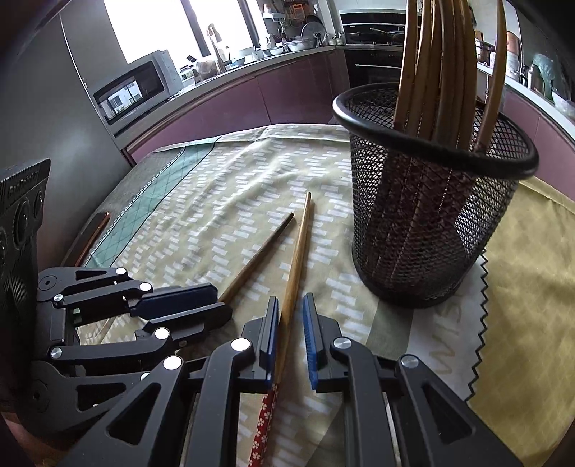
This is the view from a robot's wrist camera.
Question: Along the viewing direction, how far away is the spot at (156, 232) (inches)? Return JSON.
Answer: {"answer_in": 8.4}

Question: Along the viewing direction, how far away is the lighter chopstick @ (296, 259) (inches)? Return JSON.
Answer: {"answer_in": 5.6}

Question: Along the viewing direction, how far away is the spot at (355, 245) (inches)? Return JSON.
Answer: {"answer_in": 5.1}

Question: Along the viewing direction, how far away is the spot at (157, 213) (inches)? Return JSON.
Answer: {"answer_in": 9.3}

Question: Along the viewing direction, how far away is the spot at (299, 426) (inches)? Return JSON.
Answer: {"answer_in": 3.4}

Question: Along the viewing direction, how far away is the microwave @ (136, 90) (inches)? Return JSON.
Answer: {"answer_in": 21.0}

